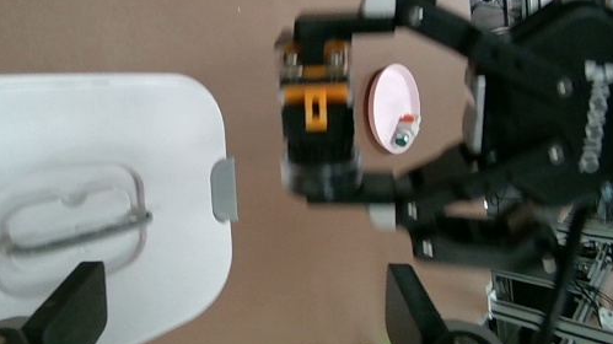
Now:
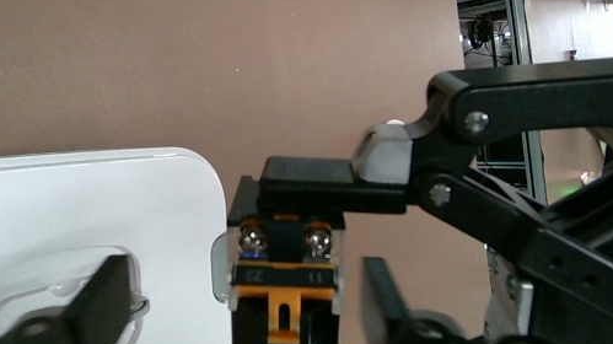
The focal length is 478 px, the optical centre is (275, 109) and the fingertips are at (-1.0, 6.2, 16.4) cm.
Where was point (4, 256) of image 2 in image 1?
[16, 167]
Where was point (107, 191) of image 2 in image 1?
[111, 112]
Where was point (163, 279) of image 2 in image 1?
[166, 198]
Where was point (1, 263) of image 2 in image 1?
[14, 173]
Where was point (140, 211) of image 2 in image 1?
[143, 133]
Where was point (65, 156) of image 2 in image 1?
[70, 77]
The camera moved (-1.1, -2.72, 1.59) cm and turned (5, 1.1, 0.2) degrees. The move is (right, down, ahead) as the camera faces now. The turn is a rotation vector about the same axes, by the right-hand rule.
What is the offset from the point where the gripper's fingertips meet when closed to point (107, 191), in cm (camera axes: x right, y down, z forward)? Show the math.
Match in image 1: (111, 112)
Lens distortion: small
Corrected for the turn = (111, 112) rotated by (-5, -1.1, -0.2) degrees = (100, 155)
Parallax in y = 155 - 191 = -36 px
Pixels from centre = 155 - 109 = 46 px
Depth = (focal length * move down - pixels from centre * move ahead) / parallax = (478 * (-2.72) - 46 * 1.59) / (-36) = (-1300.16 - 73.14) / (-36) = -1373.3 / (-36) = 38.1 cm
Right of the camera = (x - centre x) * depth / focal length = (107 - 275) * 38.1 / 478 = -13.4 cm
Down from the camera = (y - centre y) * depth / focal length = (191 - 109) * 38.1 / 478 = 6.5 cm
From the fingertips = (right, down, depth) - fingertips = (-13.4, 6.5, 38.1) - (-1.0, 6.2, 16.4) = (-12.4, 0.3, 21.7) cm
Would closing now pinch that exact spot? no
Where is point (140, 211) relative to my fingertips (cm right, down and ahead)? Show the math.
Match in image 1: (143, 133)
Lens distortion: small
Corrected for the turn = (143, 133) rotated by (-5, -1.1, -0.2) degrees = (132, 176)
Parallax in y = 176 - 211 = -35 px
Pixels from centre = 176 - 109 = 67 px
Depth = (focal length * move down - pixels from centre * move ahead) / parallax = (478 * (-2.72) - 67 * 1.59) / (-35) = (-1300.16 - 106.53) / (-35) = -1406.69 / (-35) = 40.2 cm
Right of the camera = (x - centre x) * depth / focal length = (140 - 275) * 40.2 / 478 = -11.4 cm
Down from the camera = (y - centre y) * depth / focal length = (211 - 109) * 40.2 / 478 = 8.6 cm
From the fingertips = (right, down, depth) - fingertips = (-11.4, 8.6, 40.2) - (-1.0, 6.2, 16.4) = (-10.4, 2.4, 23.8) cm
Would closing now pinch that exact spot? no
